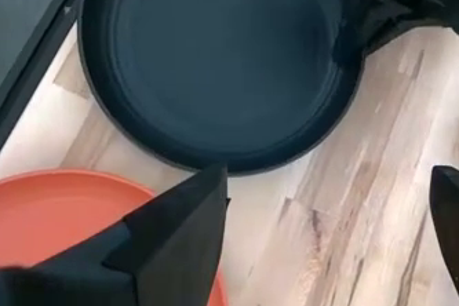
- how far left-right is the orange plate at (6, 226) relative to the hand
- left by 0.186 m
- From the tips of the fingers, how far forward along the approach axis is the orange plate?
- about 0.133 m
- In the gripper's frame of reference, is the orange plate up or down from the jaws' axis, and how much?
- down by 0.112 m
